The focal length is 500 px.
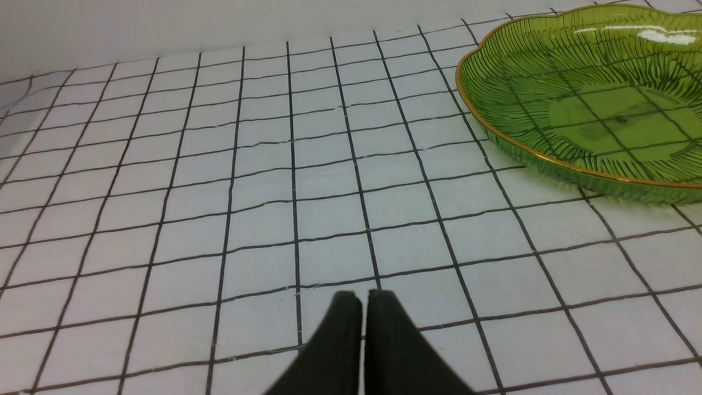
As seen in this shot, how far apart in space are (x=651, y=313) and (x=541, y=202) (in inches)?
3.92

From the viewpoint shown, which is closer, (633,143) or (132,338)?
(132,338)

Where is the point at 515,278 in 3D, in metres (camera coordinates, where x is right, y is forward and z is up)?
(0.100, 0.302, -0.049)

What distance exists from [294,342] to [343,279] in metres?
0.05

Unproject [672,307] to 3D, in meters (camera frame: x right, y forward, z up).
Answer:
(0.180, 0.278, -0.061)

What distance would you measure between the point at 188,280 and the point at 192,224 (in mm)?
54

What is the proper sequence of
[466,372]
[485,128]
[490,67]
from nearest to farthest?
[466,372]
[485,128]
[490,67]

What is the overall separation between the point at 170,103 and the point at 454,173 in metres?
0.31

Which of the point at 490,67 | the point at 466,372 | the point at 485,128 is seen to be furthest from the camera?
the point at 490,67

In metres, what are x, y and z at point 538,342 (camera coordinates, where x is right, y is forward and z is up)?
(0.101, 0.269, -0.078)

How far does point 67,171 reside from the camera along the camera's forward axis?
0.44 m

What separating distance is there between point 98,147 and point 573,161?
1.351 ft

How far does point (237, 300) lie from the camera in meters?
0.31

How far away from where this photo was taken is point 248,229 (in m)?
0.36

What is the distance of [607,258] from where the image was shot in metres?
0.31

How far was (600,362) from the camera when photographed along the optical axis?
258 millimetres

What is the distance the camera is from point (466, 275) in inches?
12.09

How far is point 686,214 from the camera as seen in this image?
0.33 metres

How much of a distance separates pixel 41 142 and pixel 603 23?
54.7 centimetres

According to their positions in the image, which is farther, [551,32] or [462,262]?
[551,32]

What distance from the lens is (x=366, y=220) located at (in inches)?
13.90

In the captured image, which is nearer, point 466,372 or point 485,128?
point 466,372

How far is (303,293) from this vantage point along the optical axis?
1.016 ft
